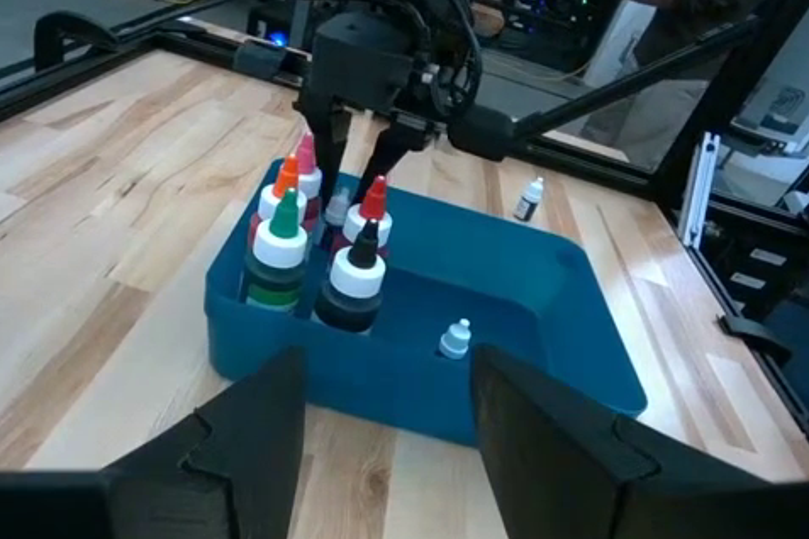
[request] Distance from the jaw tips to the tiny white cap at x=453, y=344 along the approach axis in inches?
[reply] 8.6
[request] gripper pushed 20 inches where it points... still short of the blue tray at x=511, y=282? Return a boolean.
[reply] false
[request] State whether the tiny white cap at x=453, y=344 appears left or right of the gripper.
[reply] right
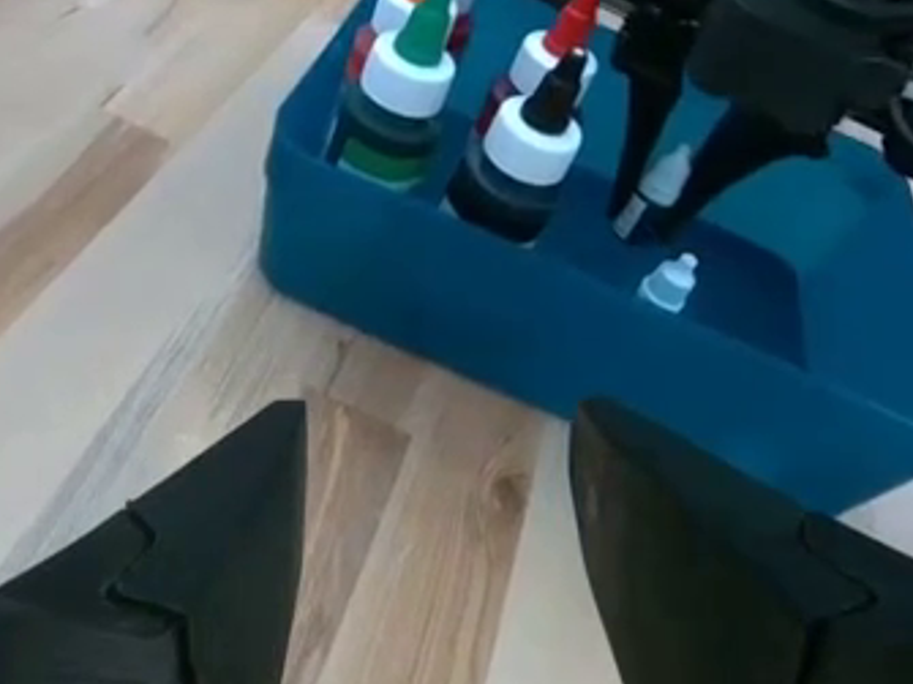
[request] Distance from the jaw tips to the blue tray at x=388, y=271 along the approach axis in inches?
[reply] 7.3
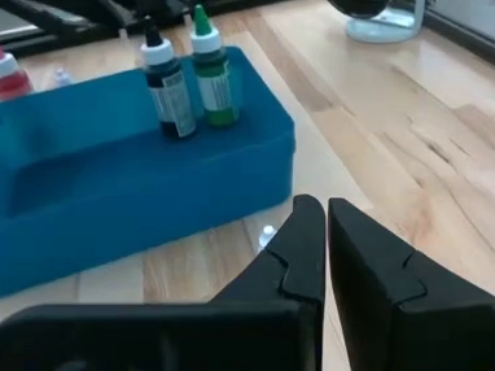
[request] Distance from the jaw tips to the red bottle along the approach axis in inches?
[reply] 11.9
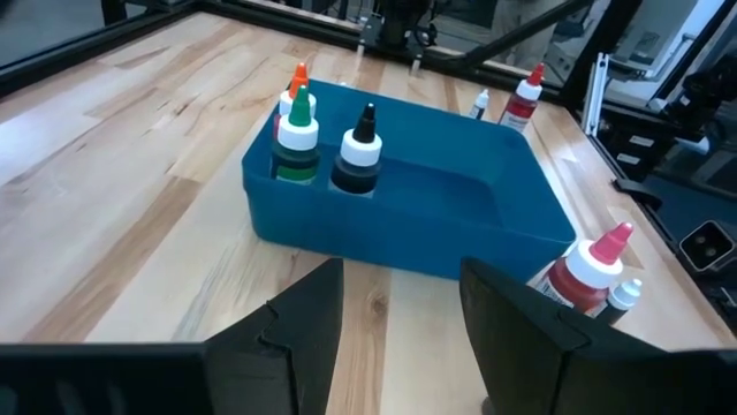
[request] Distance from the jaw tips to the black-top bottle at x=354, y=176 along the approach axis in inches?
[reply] 6.0
